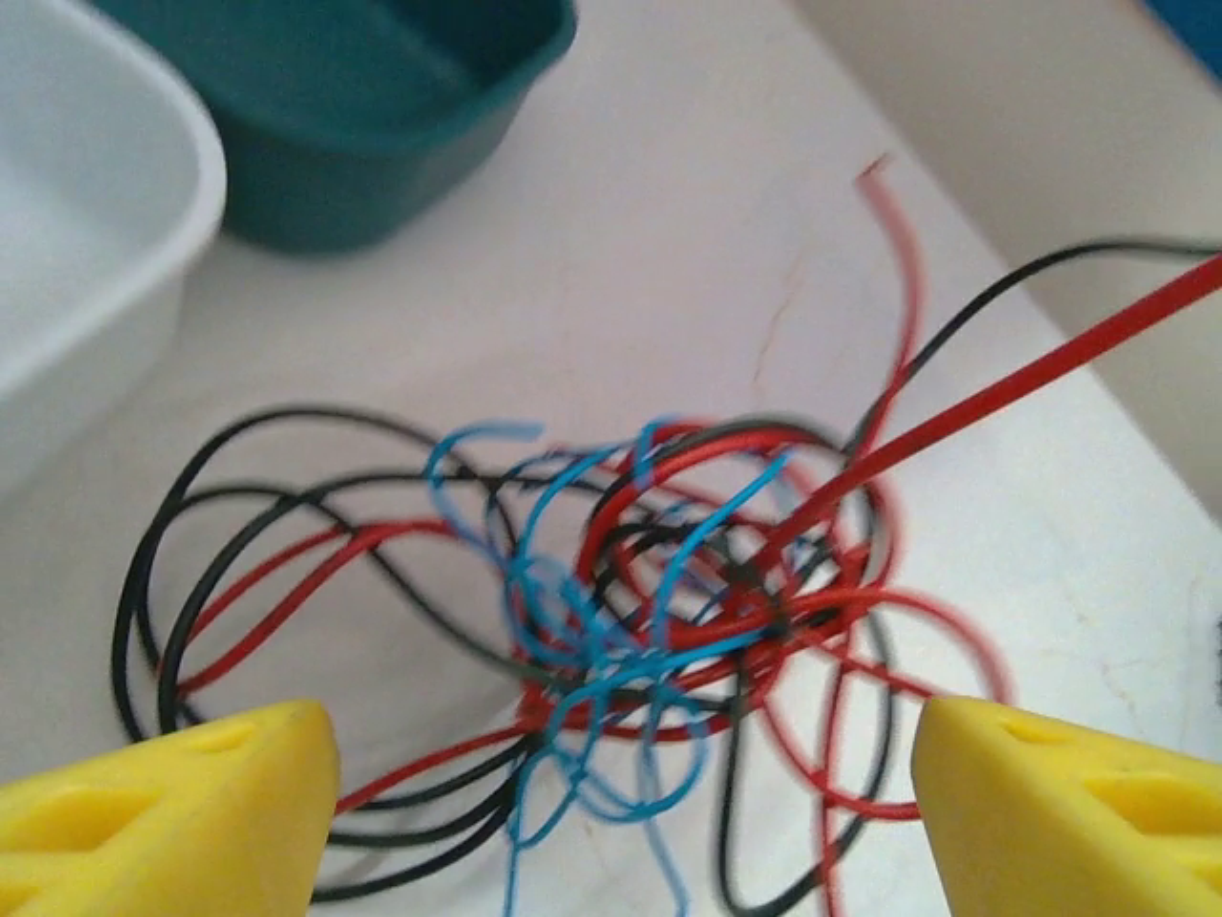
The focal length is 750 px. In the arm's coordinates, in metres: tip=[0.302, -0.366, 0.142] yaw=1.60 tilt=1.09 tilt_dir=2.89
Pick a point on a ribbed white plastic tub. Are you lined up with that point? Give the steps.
Ribbed white plastic tub: at (111, 163)
Going straight down, the gripper lands at: (403, 834)
Offset right in the picture ~ -0.110 m
Offset up in the picture ~ 0.153 m
Picture right, in the arm's axes = (cos(yaw), sin(yaw)) = (cos(1.60), sin(1.60)) = (-0.029, 1.000)
Picture up, in the arm's axes = (-sin(yaw), cos(yaw)) = (-1.000, -0.029)
Move = offset right * picture right + offset up * picture up = -0.110 * (-0.029, 1.000) + 0.153 * (-1.000, -0.029) = (-0.150, -0.114) m
New position = tip + move = (0.302, -0.366) + (-0.150, -0.114) = (0.152, -0.480) m
Length of the move = sqrt((-0.150)**2 + (-0.114)**2) = 0.188 m
Lined up (within 0.02 m)? 0.188 >= 0.02, so no
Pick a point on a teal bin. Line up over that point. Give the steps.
Teal bin: at (354, 106)
Going straight down, the gripper lands at: (403, 834)
Offset right in the picture ~ -0.058 m
Offset up in the picture ~ 0.251 m
Picture right, in the arm's axes = (cos(yaw), sin(yaw)) = (cos(1.60), sin(1.60)) = (-0.029, 1.000)
Picture up, in the arm's axes = (-sin(yaw), cos(yaw)) = (-1.000, -0.029)
Move = offset right * picture right + offset up * picture up = -0.058 * (-0.029, 1.000) + 0.251 * (-1.000, -0.029) = (-0.249, -0.065) m
New position = tip + move = (0.302, -0.366) + (-0.249, -0.065) = (0.053, -0.431) m
Length of the move = sqrt((-0.249)**2 + (-0.065)**2) = 0.257 m
Lined up before the move (within 0.02 m)? 0.257 >= 0.02, so no
